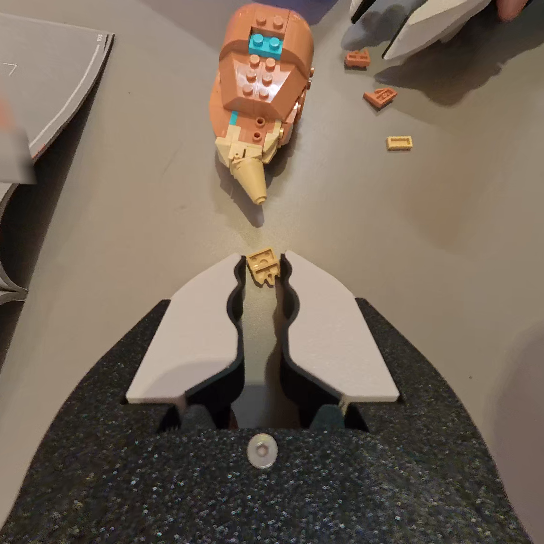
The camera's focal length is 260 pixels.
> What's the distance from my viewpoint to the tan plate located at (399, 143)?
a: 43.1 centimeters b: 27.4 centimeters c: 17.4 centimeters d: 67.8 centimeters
c
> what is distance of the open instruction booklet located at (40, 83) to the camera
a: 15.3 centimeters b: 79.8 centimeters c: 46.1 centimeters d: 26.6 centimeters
a
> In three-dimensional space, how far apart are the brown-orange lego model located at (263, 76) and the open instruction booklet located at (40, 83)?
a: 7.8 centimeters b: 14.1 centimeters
b
